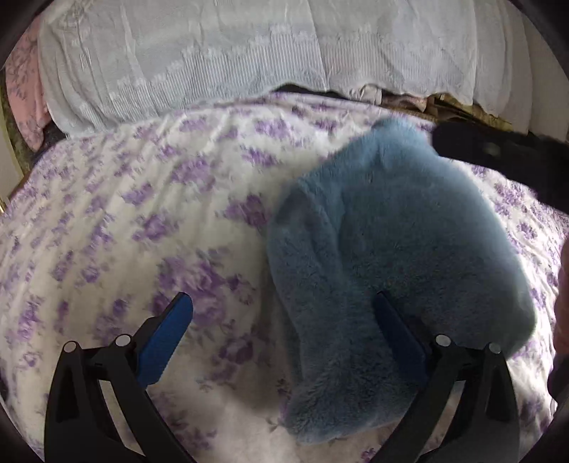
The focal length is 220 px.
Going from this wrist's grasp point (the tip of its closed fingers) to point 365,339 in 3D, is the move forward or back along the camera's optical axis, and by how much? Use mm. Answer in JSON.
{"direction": "back", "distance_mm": 24}

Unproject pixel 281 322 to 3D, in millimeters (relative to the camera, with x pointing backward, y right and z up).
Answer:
(-134, -1, -57)

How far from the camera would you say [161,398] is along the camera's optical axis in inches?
3.39

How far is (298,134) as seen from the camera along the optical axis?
1.056 ft

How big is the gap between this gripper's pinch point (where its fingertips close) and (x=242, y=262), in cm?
4.2

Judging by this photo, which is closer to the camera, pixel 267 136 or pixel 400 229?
pixel 400 229

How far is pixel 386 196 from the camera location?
0.132 m

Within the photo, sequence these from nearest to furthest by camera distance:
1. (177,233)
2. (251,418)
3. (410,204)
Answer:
(251,418)
(410,204)
(177,233)

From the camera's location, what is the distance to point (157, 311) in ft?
0.408

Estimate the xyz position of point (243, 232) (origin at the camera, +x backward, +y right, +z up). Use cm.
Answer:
(-17.8, -3.2, 0.2)

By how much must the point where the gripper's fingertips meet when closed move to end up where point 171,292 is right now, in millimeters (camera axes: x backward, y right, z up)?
(-4, -77, -6)

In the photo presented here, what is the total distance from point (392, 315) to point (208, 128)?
14.39 inches

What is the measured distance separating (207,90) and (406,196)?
1.813 feet

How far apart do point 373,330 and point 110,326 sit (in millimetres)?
179

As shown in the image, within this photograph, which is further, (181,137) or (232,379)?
(181,137)

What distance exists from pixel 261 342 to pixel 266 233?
89 mm

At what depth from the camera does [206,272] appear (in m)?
0.149

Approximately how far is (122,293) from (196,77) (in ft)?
1.782

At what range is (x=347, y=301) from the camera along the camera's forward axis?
10.6 cm

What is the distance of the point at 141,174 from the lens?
254 millimetres

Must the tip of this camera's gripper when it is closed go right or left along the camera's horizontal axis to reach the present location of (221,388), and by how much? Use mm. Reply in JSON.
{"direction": "left", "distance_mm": 34}

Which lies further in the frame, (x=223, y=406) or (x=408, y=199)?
(x=408, y=199)

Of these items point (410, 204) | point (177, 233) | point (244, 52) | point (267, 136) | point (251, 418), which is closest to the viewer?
point (251, 418)

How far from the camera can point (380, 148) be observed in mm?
160

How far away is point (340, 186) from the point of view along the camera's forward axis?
15.0 cm

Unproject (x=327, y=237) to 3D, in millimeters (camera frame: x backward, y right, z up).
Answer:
(-129, 27, -2)

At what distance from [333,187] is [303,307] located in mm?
85
